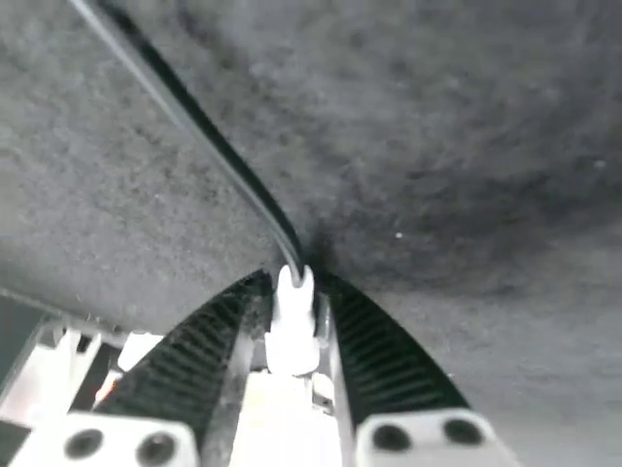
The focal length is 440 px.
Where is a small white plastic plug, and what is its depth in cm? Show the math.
Position in the image: (293, 326)
Opposite edges: (271, 320), (314, 320)
Size in the image = 314 - 271 = 43 px
True size ≈ 1.2 cm
Depth = focal length · true size / size in the image = 440 · 1.2 / 43 = 12.3 cm
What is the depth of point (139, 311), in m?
0.19
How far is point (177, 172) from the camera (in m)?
0.10
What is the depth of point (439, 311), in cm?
12.5
